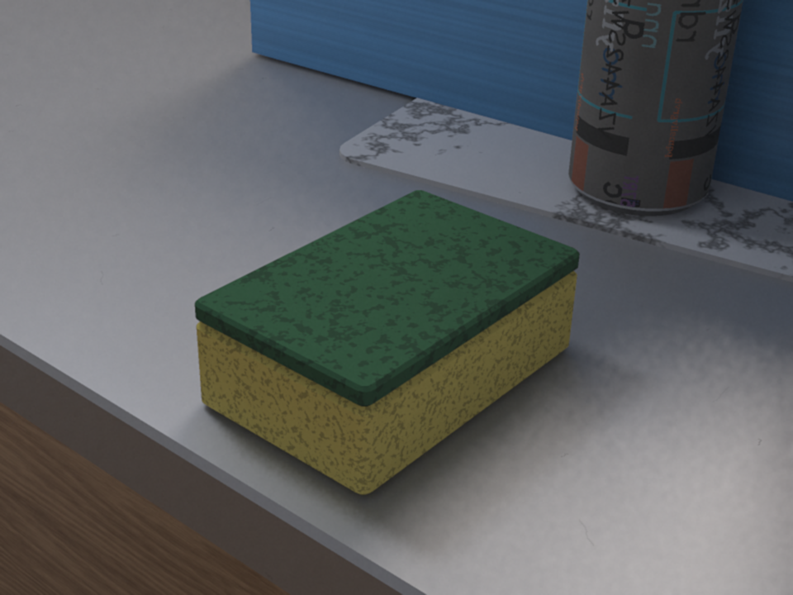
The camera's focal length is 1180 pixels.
Prompt: what is distance of the sponge @ (385, 335) to the camera
Answer in inches.
Response: 11.7

Prompt: Tell me the actual length of the sponge @ (385, 335). Answer in inches.
Response: 4.3

